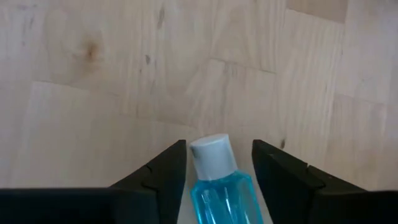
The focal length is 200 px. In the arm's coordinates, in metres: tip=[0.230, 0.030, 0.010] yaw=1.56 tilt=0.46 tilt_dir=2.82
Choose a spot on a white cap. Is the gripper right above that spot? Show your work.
White cap: pixel (217, 177)
Where the gripper would land: (219, 146)
Gap right in the image ≈ -0.002 m
Gap up in the image ≈ -0.016 m
Image right, in the arm's axes = (cos(yaw), sin(yaw)) = (cos(1.56), sin(1.56)) = (0.011, 1.000)
Image up, in the arm's axes = (-sin(yaw), cos(yaw)) = (-1.000, 0.011)
Move = gap right × image right + gap up × image up = -0.002 × (0.011, 1.000) + (-0.016) × (-1.000, 0.011) = (0.016, -0.002) m
Goal = tip + move = (0.230, 0.030) + (0.016, -0.002) = (0.246, 0.028) m
Length of the move = √(0.016² + (-0.002)²) = 0.016 m
Lined up (within 0.02 m)? 0.016 < 0.02, so yes
